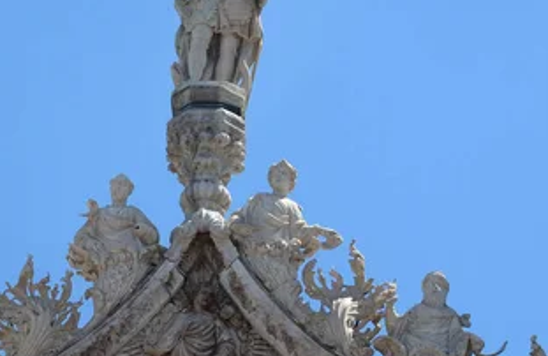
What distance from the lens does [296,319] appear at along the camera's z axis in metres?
27.4

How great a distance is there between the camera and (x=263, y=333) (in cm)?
2748

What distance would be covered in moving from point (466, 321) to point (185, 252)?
1.93 meters

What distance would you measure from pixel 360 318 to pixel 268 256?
0.75 metres

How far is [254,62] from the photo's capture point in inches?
1140

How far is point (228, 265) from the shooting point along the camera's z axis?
2765 cm

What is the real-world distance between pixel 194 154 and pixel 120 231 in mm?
816

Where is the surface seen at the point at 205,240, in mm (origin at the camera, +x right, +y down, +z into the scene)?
(-459, 418, 27772)

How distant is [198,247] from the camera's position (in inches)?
1094

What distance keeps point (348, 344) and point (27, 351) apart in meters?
2.11

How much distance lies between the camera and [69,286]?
27.6m

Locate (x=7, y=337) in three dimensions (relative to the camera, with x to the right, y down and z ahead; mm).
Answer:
(-1756, 1052, 27426)

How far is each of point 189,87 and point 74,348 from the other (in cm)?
233

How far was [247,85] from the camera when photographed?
28824 mm

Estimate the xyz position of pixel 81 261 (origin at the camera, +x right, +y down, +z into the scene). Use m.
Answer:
(-1.28, 0.56, 27.80)

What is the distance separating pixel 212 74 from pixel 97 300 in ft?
6.78

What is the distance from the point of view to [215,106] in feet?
93.5

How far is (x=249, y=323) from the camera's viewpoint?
90.4 feet
